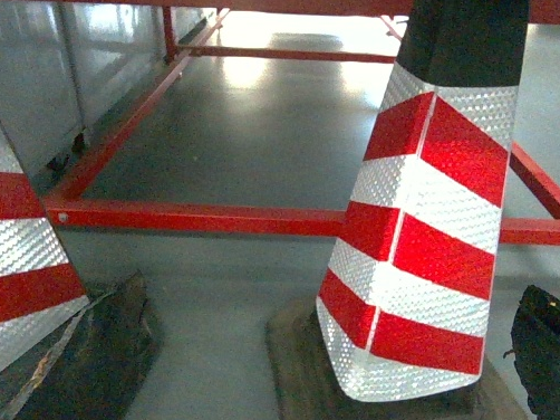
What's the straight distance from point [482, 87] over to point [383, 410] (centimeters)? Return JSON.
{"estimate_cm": 44.1}

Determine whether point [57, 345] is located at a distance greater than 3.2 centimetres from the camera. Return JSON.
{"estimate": true}

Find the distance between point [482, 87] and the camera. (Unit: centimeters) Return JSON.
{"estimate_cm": 44.0}

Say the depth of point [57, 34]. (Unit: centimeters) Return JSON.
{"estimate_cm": 117.2}

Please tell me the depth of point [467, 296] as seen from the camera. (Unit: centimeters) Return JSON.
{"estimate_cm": 55.4}

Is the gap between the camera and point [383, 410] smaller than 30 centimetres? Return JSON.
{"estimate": false}

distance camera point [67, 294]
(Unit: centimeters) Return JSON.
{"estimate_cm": 61.9}

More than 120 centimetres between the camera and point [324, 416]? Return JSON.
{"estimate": false}

